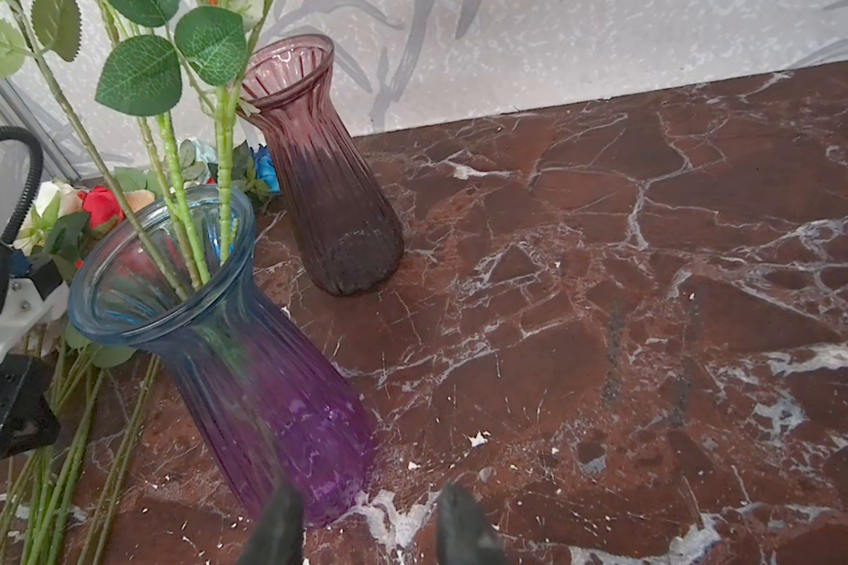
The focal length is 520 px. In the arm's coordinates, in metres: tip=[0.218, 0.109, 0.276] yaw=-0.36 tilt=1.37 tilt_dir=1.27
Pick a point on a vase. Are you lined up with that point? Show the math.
Vase: at (349, 233)
Where the gripper would land, going straight down: below the image
Offset right in the image ≈ -0.073 m
Offset up in the image ≈ 0.311 m
Image right, in the arm's axes = (cos(yaw), sin(yaw)) = (cos(-0.36), sin(-0.36)) = (0.936, -0.352)
Image up, in the arm's axes = (-sin(yaw), cos(yaw)) = (0.352, 0.936)
Move = offset right × image right + offset up × image up = -0.073 × (0.936, -0.352) + 0.311 × (0.352, 0.936) = (0.041, 0.317) m
Target = tip + move = (0.218, 0.109) + (0.041, 0.317) = (0.259, 0.426) m
Distance to move = √(0.041² + 0.317²) = 0.320 m
Lined up (within 0.02 m)? 0.320 ≥ 0.02, so no
